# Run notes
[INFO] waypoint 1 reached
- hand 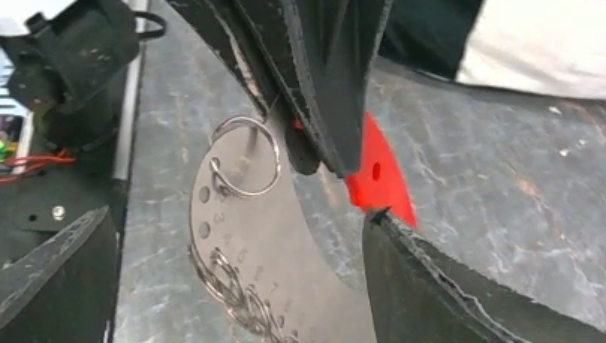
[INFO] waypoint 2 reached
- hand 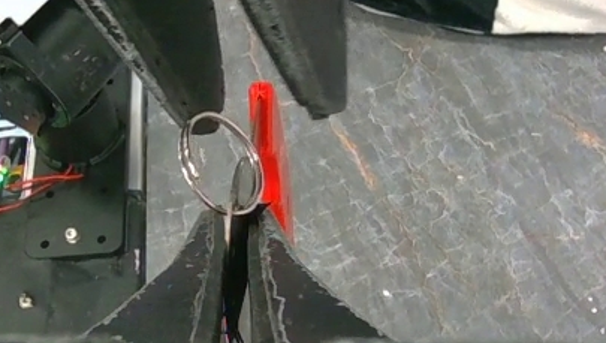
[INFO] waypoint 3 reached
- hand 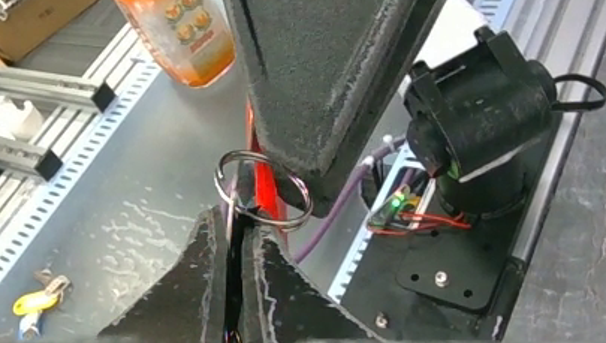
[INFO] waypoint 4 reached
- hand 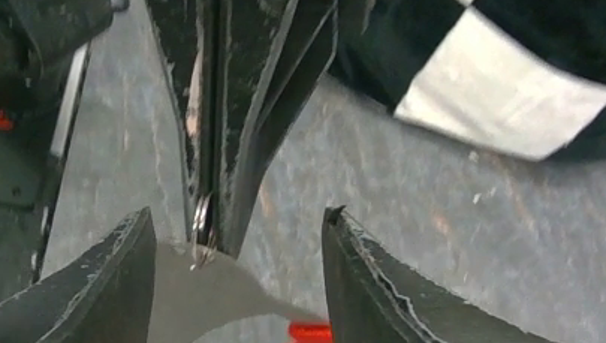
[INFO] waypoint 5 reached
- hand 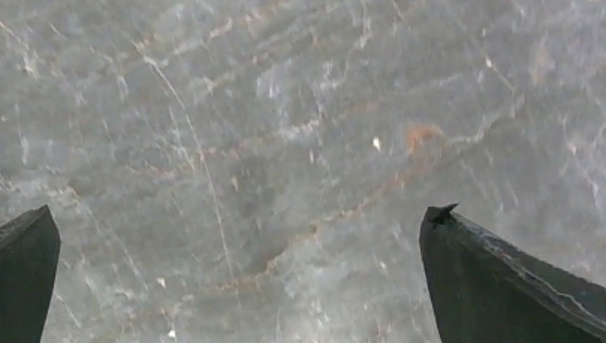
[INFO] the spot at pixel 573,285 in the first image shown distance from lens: 20.7 inches
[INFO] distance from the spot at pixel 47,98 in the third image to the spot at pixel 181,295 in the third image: 30.6 inches
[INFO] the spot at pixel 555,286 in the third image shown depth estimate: 18.2 inches
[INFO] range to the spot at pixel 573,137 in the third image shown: 20.9 inches
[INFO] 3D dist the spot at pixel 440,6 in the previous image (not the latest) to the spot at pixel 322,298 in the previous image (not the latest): 10.3 inches
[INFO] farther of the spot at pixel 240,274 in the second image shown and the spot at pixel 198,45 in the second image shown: The spot at pixel 198,45 in the second image shown
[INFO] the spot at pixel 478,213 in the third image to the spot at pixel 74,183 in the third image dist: 17.1 inches
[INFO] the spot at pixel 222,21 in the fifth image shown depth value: 12.5 inches
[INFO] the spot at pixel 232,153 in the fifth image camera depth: 12.3 inches
